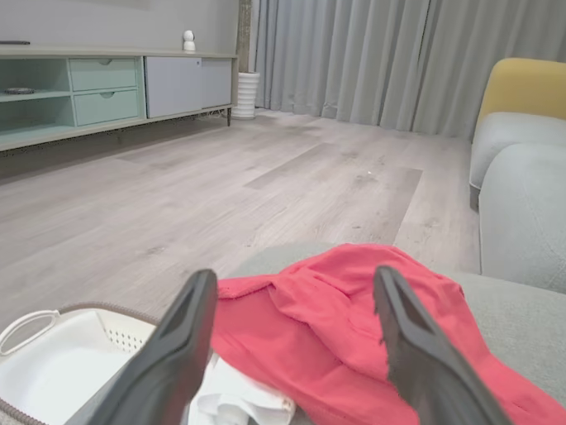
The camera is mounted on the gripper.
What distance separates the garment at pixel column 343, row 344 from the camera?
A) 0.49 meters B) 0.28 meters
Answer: B)
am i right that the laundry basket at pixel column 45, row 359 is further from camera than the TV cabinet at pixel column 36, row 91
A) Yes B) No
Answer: B)
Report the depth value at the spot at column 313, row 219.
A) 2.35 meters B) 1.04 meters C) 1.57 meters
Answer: C)
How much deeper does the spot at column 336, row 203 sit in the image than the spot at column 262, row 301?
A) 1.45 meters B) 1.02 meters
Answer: A)
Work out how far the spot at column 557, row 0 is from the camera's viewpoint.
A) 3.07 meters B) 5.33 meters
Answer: A)
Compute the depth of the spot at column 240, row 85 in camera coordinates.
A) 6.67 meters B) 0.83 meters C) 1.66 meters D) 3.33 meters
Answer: D)
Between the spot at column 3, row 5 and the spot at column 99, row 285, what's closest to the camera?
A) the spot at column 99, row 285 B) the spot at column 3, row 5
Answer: A)
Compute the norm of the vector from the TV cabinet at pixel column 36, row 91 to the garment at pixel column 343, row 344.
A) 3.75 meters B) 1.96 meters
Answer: B)
